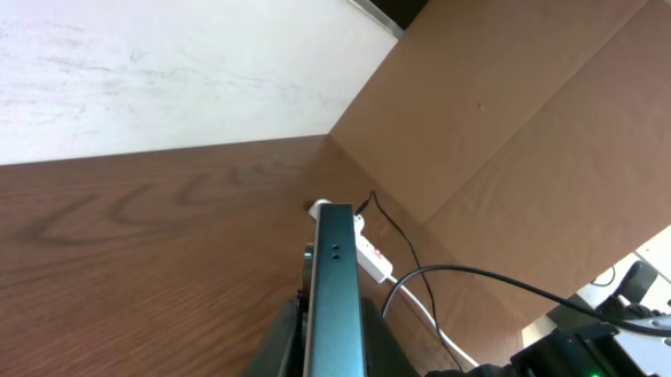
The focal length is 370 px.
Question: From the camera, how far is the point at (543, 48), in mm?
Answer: Its depth is about 899 millimeters.

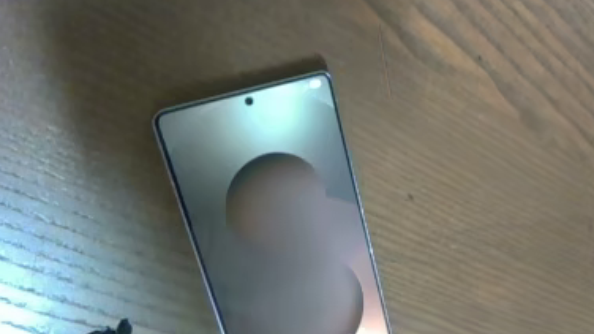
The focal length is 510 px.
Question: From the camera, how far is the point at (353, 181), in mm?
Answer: Its depth is about 242 millimeters.

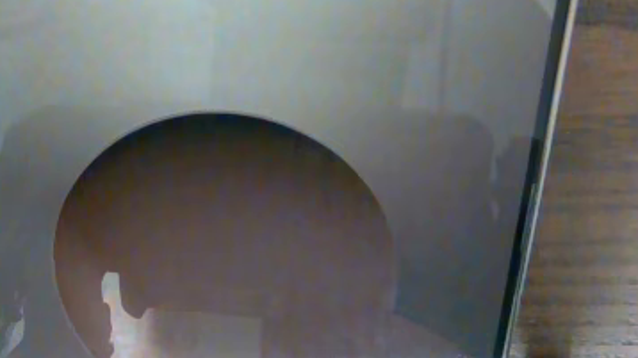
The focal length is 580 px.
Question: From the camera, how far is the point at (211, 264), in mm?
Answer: Its depth is about 80 millimeters.

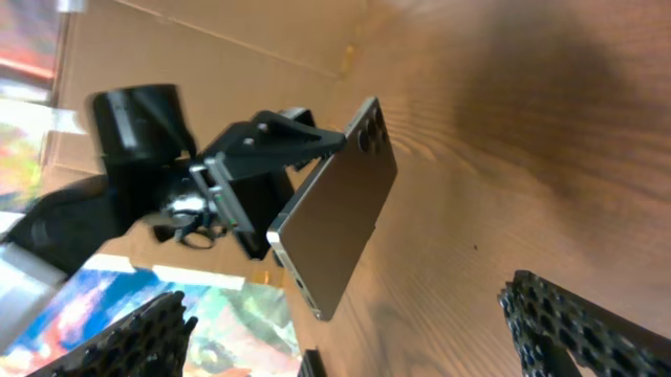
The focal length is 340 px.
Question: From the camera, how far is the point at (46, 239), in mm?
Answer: Its depth is about 251 millimeters.

